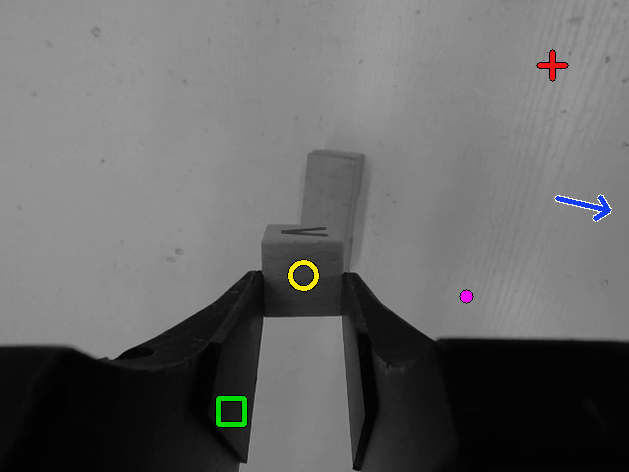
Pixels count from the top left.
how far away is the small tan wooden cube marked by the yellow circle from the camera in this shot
14.3 cm.
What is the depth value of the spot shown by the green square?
9.4 cm.
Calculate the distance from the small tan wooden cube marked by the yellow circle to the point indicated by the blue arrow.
20.6 cm.
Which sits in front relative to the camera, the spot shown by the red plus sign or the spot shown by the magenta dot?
The spot shown by the red plus sign.
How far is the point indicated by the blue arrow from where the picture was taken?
23.2 cm.
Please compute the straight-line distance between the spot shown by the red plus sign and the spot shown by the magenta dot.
15.3 cm.
